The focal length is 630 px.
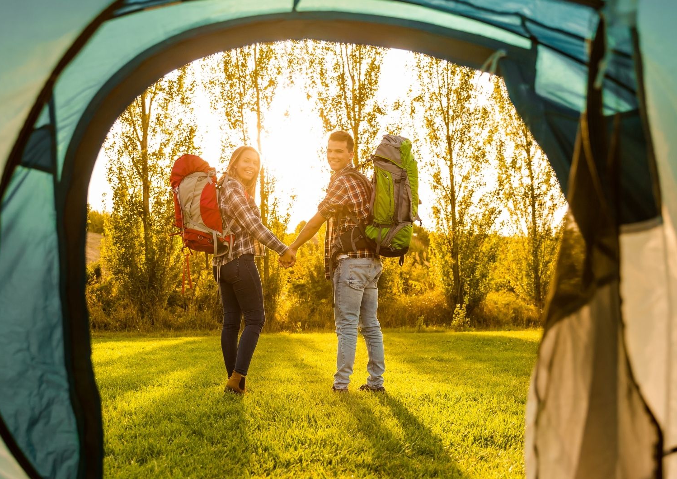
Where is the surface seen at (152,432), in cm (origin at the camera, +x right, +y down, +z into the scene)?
(-96, 100, 316)

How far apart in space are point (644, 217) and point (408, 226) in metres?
2.71

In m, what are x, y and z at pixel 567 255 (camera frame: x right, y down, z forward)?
(0.46, 0.03, 1.28)

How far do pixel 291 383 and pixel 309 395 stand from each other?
1.78ft

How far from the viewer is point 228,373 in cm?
428

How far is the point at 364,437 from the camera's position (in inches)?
121

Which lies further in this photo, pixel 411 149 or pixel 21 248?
pixel 411 149

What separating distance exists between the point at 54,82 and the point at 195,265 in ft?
30.3

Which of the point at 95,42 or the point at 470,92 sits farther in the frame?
the point at 470,92

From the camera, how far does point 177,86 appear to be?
1023cm

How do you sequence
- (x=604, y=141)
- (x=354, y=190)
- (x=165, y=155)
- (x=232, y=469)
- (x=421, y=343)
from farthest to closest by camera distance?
(x=165, y=155) > (x=421, y=343) > (x=354, y=190) > (x=232, y=469) > (x=604, y=141)

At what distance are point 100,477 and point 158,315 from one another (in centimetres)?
844

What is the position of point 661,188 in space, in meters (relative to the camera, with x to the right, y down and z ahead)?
(0.63, -0.10, 1.26)

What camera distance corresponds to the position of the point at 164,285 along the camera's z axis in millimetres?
10138

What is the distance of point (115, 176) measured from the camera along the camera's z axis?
1011cm

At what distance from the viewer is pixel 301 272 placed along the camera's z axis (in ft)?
36.2

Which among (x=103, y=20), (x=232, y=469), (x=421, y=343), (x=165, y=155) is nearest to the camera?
(x=103, y=20)

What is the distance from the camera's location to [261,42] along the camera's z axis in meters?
2.05

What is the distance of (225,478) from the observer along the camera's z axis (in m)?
2.41

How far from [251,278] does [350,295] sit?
0.63 metres

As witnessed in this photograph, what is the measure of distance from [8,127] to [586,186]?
4.54 feet

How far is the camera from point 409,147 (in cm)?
408

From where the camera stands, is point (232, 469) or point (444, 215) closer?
point (232, 469)
